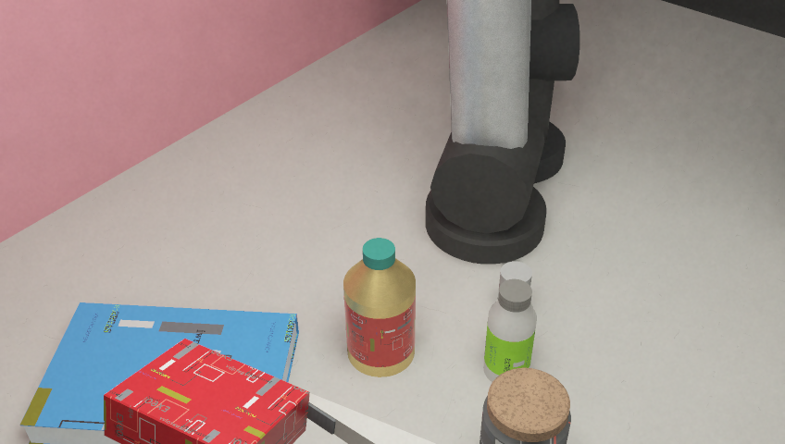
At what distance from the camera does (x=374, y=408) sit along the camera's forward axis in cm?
82.8

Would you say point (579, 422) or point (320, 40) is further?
point (320, 40)

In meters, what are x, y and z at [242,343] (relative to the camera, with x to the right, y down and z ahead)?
(-0.147, 0.119, 0.853)

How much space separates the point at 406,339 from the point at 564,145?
391mm

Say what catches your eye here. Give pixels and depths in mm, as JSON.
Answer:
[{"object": "box", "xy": [204, 402], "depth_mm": 462}, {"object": "bottle", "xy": [380, 311], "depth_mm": 796}]

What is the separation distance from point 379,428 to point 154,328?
0.46m

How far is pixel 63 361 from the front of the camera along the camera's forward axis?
0.84m

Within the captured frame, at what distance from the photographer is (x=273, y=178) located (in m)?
1.10

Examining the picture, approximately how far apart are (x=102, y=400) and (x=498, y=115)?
0.47 metres

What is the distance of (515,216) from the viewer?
93.4cm

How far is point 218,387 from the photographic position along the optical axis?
476 millimetres

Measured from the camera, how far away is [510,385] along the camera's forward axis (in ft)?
2.31

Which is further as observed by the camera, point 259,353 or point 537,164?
point 537,164

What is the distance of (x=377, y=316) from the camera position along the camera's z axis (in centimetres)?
80.1

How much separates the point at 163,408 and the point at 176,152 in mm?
740

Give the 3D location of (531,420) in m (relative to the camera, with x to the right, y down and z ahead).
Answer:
(0.109, 0.155, 0.678)

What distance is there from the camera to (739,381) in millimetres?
850

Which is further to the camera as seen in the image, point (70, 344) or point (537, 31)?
point (537, 31)
